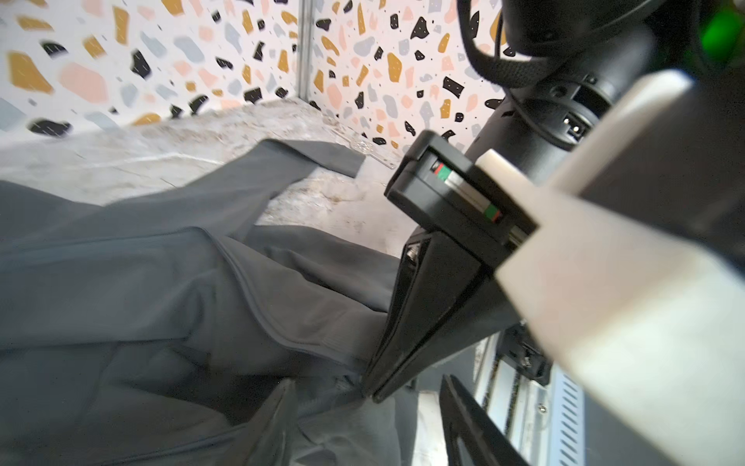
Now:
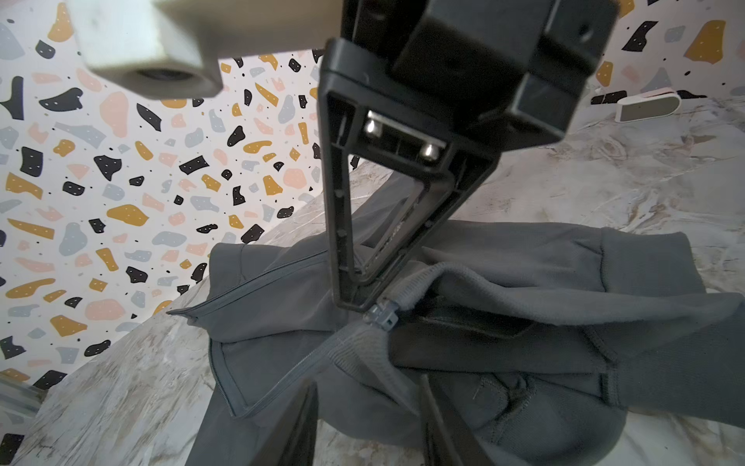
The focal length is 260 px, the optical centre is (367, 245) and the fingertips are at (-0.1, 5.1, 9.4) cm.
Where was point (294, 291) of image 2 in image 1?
[111, 282]
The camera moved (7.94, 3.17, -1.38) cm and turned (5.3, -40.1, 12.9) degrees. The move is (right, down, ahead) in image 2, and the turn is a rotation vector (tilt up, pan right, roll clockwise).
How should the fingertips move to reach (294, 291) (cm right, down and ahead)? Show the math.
Match in image 1: (111, 282)
Lens distortion: small
Without the rotation = (111, 282) rotated by (-5.3, 40.1, -12.9) degrees = (356, 318)
Parallax in x = 356 - 294 = 62 px
Pixels from centre = 356 - 367 = -11 px
Depth = (focal length * move right - pixels from centre * move ahead) / parallax = (260 * 7.94 - (-11) * (-1.38)) / 62 = (2064.4 - 15.18) / 62 = 2049.22 / 62 = 33.1 cm
Right of the camera: about -9.3 cm
Down from the camera: about 5.4 cm
From the fingertips = (right, down, depth) - fingertips = (-9.3, 5.4, 33.1) - (-0.1, 5.1, 9.4) = (-9.2, 0.3, 23.7) cm
Would closing now pinch that exact spot? no
